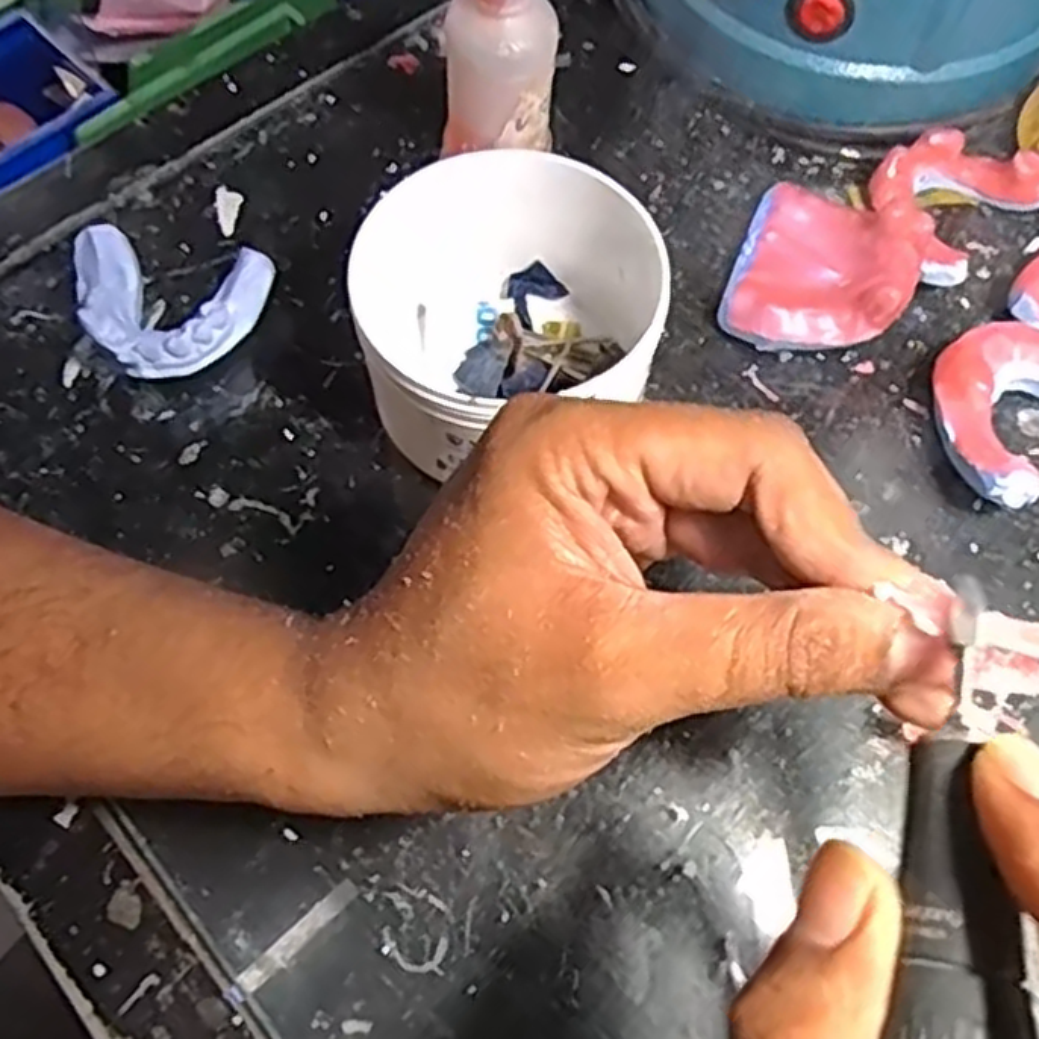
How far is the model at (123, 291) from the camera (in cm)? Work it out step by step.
Edges: (75, 279), (275, 279)
Actual size: about 6.8 cm
Apparent size = 275 - 75 = 200 px
Focal length: about 970 px
Distance = focal length * actual size / apparent size = 970 * 6.8 / 200 = 33.0 cm
